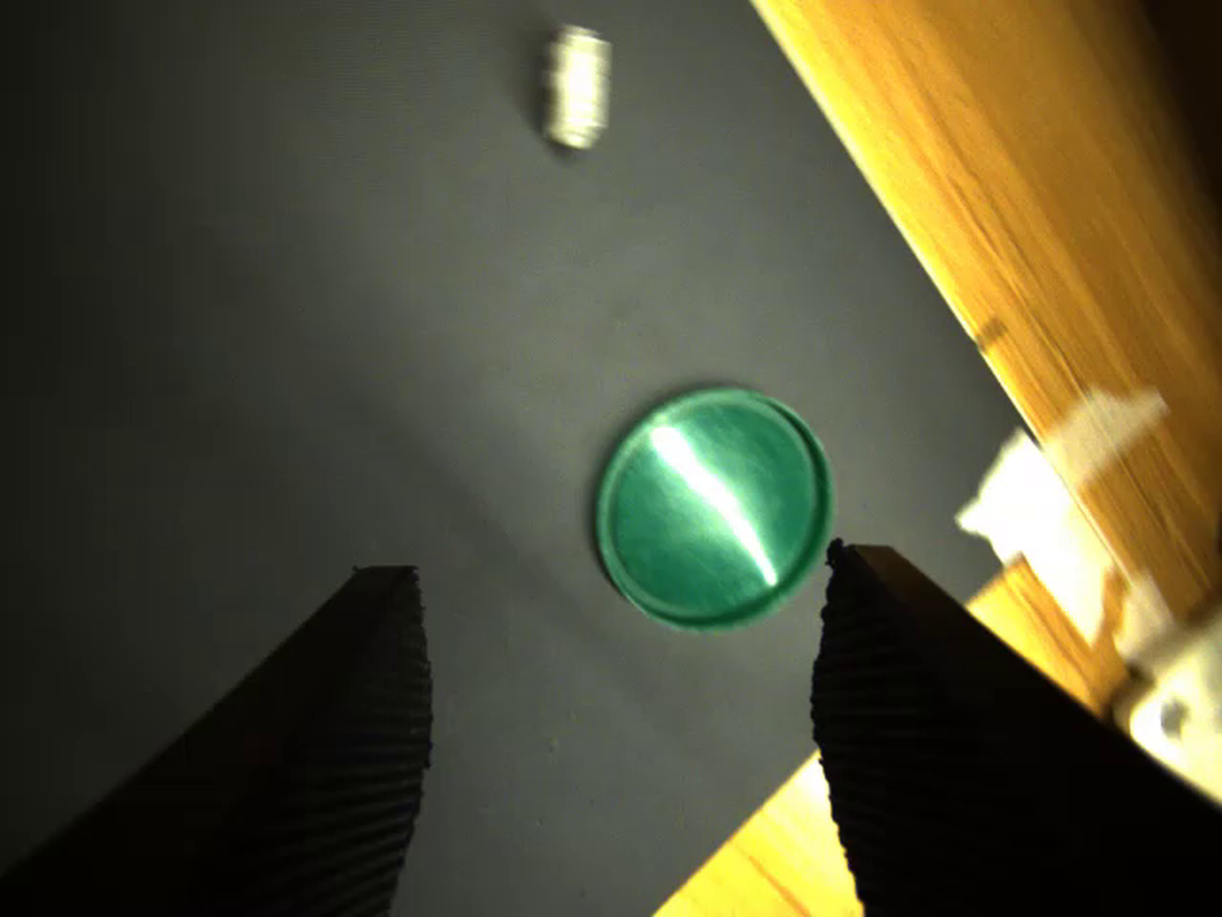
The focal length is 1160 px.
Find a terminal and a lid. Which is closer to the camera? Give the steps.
Terminal: pixel (575, 86), depth ≈ 28.2 cm
Lid: pixel (711, 505), depth ≈ 32.6 cm
Depths: 28.2 < 32.6
Closer: terminal
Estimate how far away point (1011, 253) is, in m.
0.340
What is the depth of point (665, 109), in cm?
30.9
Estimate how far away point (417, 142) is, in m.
0.296
